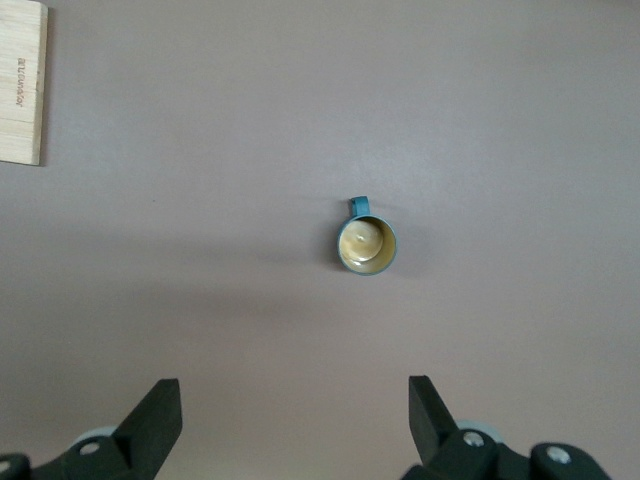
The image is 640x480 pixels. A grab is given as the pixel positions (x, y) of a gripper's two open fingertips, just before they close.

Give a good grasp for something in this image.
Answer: [[368, 242], [389, 206]]

